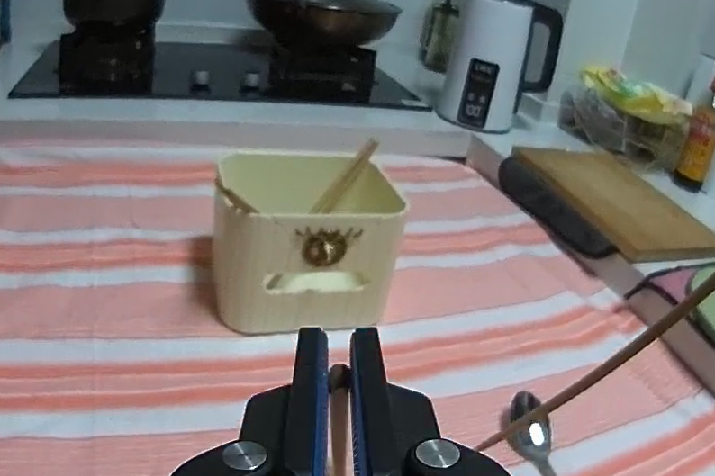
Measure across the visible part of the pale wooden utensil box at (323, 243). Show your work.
True size ≈ 16.3 cm
Endpoints: (213, 243), (400, 243)
Size in pixels = 400 - 213 = 187 px
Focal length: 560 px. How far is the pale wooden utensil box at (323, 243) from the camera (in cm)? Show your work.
Distance = focal length * true size / size in pixels = 560 * 16.3 / 187 = 48.8 cm
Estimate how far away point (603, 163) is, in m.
0.86
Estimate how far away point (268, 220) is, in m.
0.44
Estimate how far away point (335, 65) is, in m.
1.09
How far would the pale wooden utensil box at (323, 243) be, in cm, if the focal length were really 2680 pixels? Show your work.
Distance = focal length * true size / size in pixels = 2680 * 16.3 / 187 = 233.6 cm
